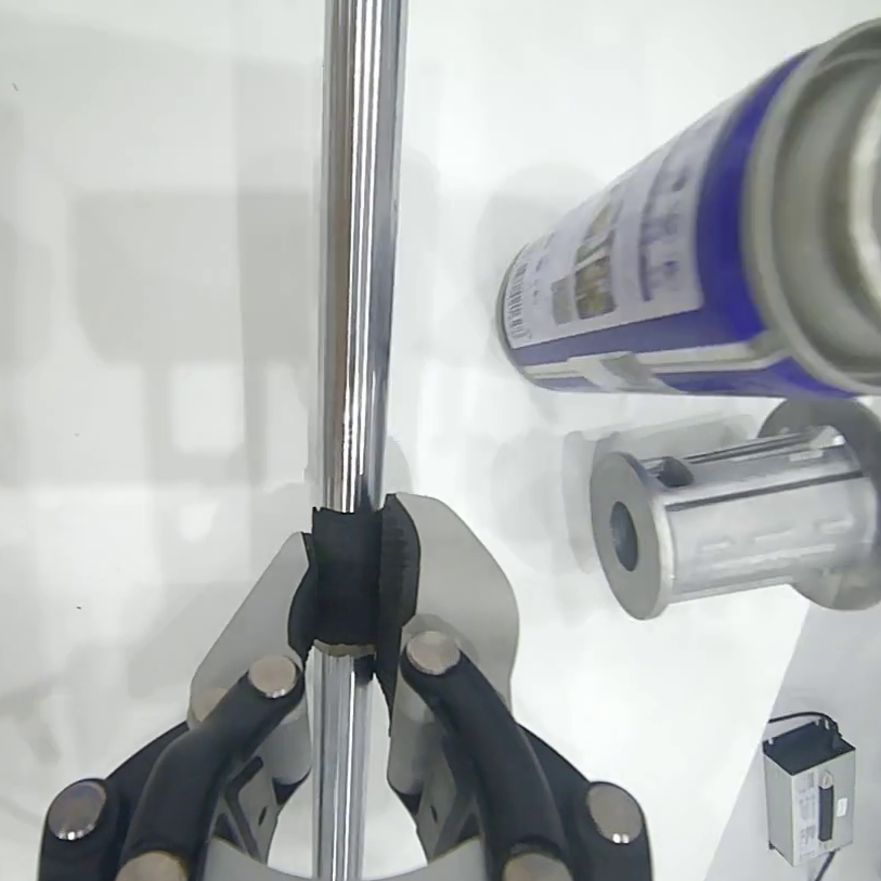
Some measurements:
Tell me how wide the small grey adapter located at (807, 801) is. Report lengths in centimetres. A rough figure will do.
15 centimetres
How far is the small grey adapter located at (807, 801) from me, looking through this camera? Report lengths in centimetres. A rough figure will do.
84 centimetres
